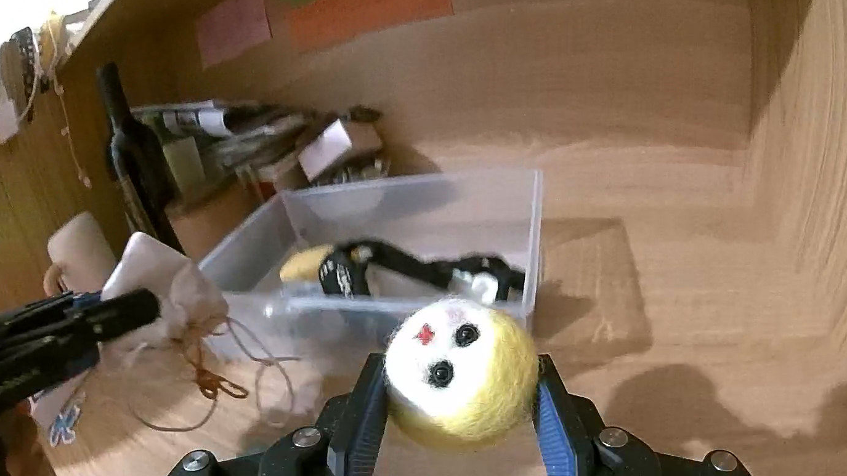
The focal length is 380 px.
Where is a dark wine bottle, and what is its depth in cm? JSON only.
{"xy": [140, 166], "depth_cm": 28.3}
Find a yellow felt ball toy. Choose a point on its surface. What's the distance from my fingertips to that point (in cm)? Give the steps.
Where the fingertips would meet: at (460, 379), depth ~ 12.9 cm
Yellow felt ball toy: at (461, 369), depth ~ 9.8 cm
Ahead = object depth - fingertip depth = 9.8 - 12.9 = -3.1 cm
Right of the fingertips ~ 0.0 cm
Down from the fingertips ~ -1.1 cm
Distance = sqrt(ahead**2 + right**2 + down**2) = sqrt((-3.1)**2 + 0.0**2 + (-1.1)**2) = 3.3 cm
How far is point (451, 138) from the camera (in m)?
0.414
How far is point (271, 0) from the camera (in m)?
0.341
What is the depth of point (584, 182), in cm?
40.2
